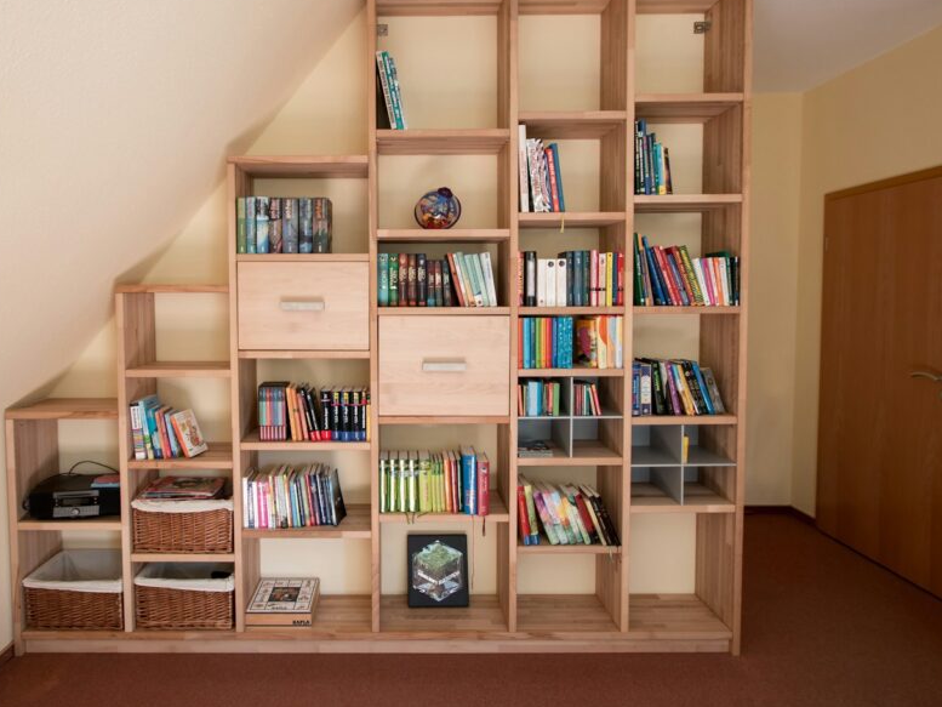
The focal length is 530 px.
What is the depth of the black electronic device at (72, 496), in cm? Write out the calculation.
Edge pixels: (27, 496), (120, 496)
Real size ≈ 37.5 cm
Size in pixels = 120 - 27 = 93 px
Depth = focal length × real size / size in pixels = 530 × 37.5 / 93 = 213.7 cm
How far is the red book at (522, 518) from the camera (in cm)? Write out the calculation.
Edge pixels: (522, 484), (522, 545)
Real size ≈ 24.6 cm
Size in pixels = 545 - 484 = 61 px
Depth = focal length × real size / size in pixels = 530 × 24.6 / 61 = 213.7 cm
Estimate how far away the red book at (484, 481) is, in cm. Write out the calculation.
Edge pixels: (483, 454), (483, 517)
Real size ≈ 25.1 cm
Size in pixels = 517 - 454 = 63 px
Depth = focal length × real size / size in pixels = 530 × 25.1 / 63 = 211.2 cm
